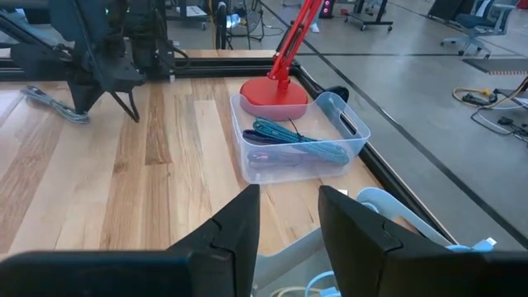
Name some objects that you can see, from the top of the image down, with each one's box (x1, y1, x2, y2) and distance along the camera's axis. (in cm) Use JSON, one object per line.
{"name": "blue office chair", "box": [441, 0, 519, 59], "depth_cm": 380.3}
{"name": "red desk lamp", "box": [240, 0, 323, 120], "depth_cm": 57.1}
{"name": "clear plastic bin", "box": [230, 92, 370, 184], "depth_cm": 48.7}
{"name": "teal cable bundle", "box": [253, 117, 350, 165], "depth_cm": 37.8}
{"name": "light blue plastic bin", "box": [356, 187, 452, 246], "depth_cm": 30.2}

